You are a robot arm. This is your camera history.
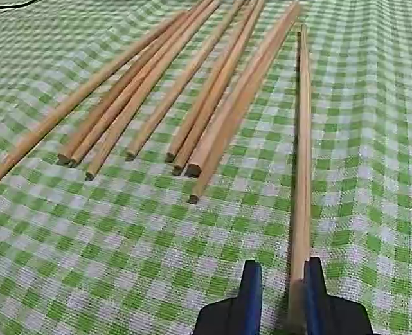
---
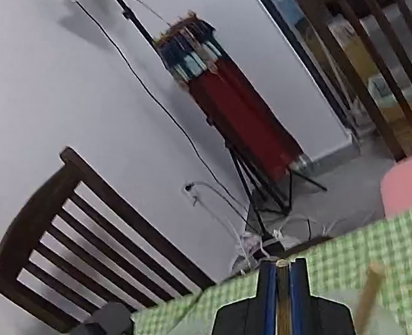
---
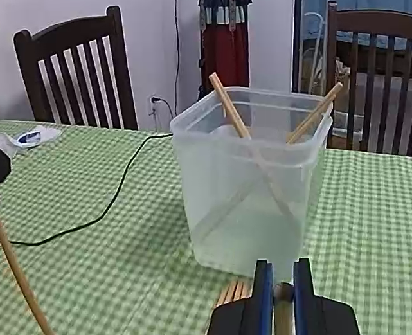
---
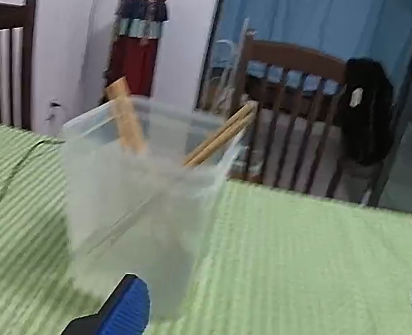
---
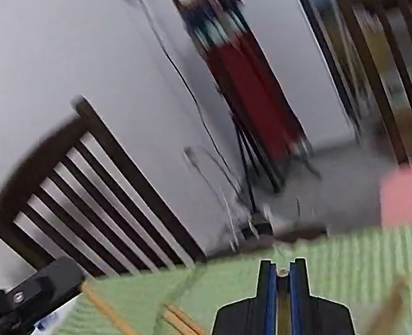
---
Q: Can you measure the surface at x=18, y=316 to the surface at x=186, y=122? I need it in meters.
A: 1.47
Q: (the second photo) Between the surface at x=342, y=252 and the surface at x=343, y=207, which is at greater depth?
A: surface at x=343, y=207
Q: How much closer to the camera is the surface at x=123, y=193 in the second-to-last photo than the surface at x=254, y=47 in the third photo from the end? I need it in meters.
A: 1.56
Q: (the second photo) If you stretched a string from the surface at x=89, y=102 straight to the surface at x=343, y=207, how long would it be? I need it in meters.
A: 1.11
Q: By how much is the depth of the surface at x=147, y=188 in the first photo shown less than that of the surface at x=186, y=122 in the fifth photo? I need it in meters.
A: 1.49
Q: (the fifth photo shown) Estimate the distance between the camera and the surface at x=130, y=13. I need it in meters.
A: 1.52
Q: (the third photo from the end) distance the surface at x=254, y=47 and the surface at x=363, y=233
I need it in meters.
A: 1.57
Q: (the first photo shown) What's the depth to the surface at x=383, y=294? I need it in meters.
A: 0.12
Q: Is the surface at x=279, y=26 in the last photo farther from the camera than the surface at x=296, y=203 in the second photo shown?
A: No
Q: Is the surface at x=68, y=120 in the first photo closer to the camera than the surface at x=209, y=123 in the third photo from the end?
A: Yes
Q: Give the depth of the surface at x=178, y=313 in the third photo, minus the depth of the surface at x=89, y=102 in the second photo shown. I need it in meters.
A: -0.99
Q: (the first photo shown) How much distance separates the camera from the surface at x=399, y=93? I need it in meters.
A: 0.21
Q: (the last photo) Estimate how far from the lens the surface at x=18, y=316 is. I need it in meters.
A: 0.23
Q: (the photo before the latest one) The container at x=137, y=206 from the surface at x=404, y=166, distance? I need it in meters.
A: 2.21
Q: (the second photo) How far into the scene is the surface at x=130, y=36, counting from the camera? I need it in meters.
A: 1.55
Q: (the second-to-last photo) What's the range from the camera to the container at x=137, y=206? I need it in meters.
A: 0.34
